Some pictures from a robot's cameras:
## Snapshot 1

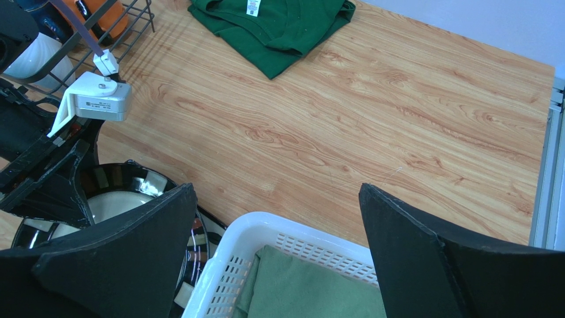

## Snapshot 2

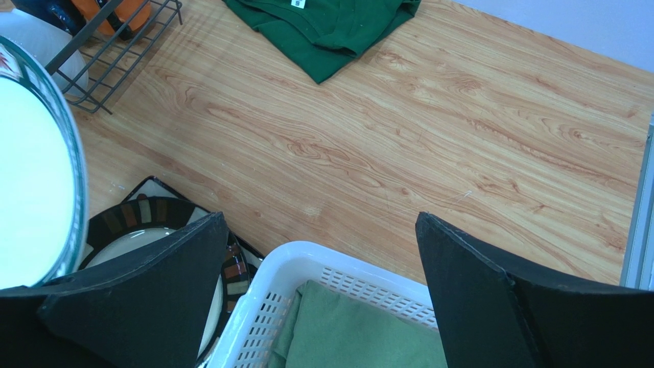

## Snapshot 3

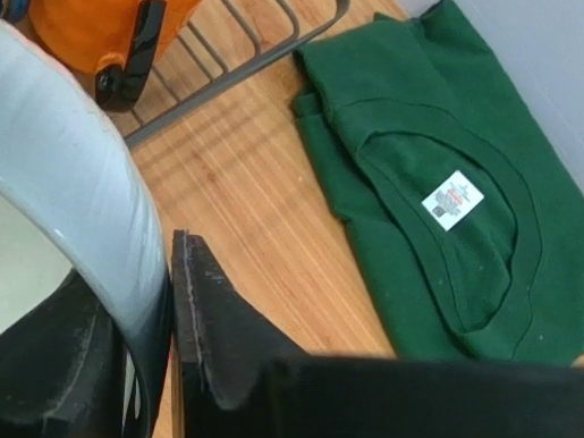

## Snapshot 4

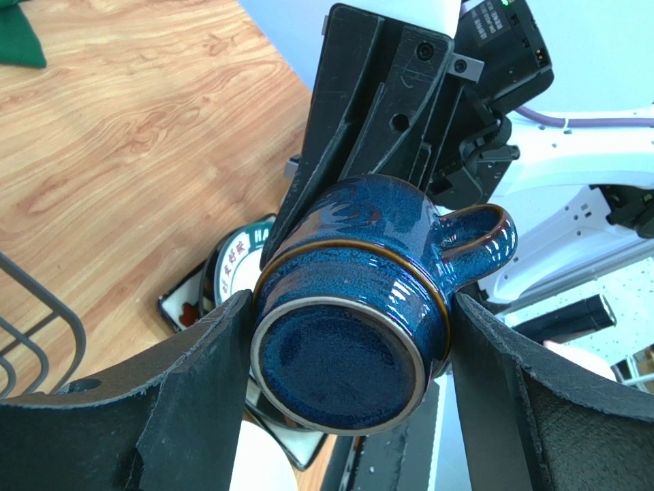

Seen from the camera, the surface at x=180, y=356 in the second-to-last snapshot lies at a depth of 0.088 m.
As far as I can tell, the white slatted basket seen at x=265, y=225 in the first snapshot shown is 0.286 m from the camera.
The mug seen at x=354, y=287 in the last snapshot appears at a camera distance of 0.113 m.
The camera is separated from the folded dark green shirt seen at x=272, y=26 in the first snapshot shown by 0.492 m.
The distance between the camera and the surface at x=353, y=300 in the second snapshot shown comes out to 0.312 m.
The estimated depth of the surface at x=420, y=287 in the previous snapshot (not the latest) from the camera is 0.488 m.
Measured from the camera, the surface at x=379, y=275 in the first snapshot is 0.120 m away.
